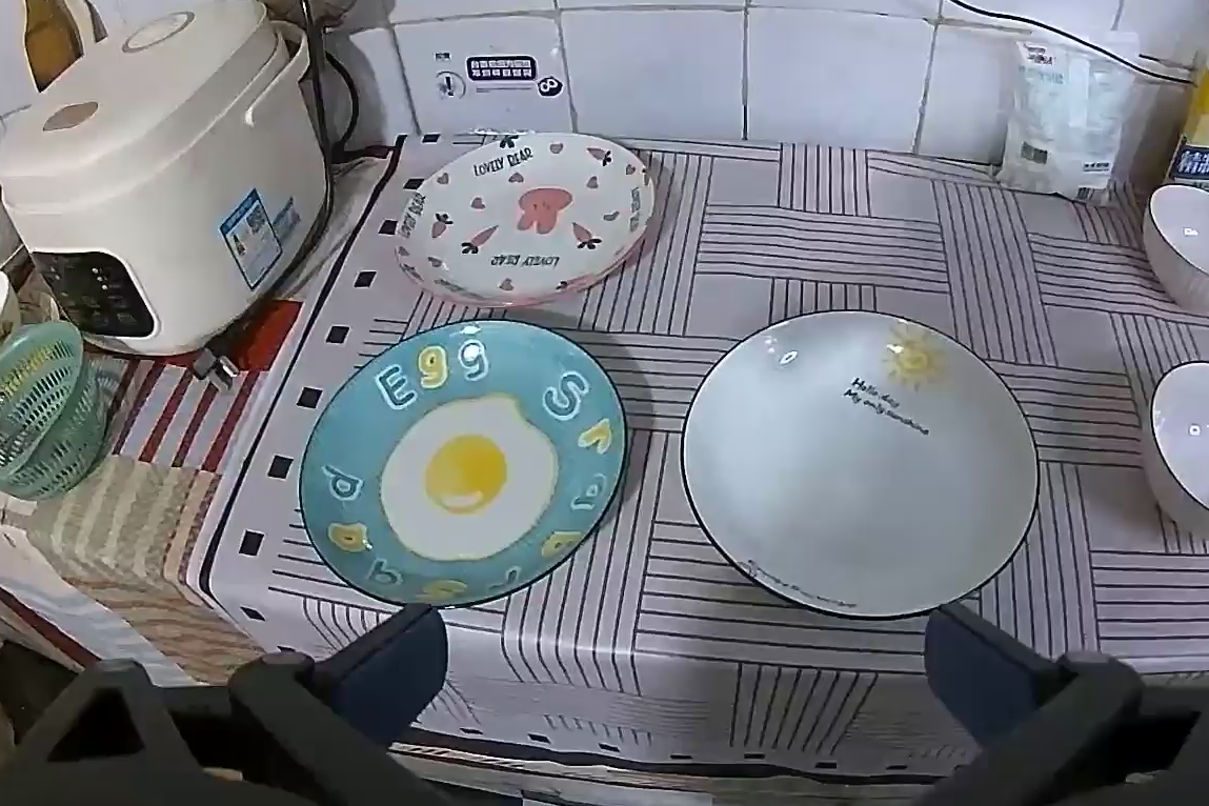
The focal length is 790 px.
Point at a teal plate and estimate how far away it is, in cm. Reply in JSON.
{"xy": [466, 460], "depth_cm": 47.0}
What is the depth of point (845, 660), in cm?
39.2
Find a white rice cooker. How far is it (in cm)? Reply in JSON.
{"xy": [162, 180], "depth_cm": 42.0}
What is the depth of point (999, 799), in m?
0.064
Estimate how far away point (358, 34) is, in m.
0.595
